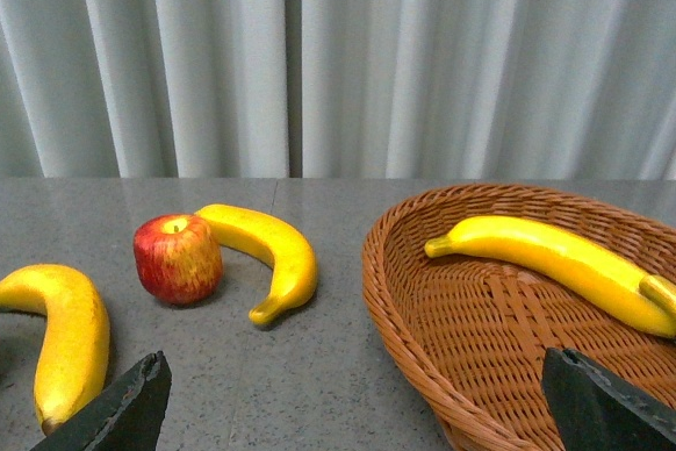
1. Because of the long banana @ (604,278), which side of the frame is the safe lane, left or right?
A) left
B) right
A)
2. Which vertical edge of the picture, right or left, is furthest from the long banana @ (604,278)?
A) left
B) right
A)
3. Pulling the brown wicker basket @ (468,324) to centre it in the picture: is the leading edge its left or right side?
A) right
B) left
B)
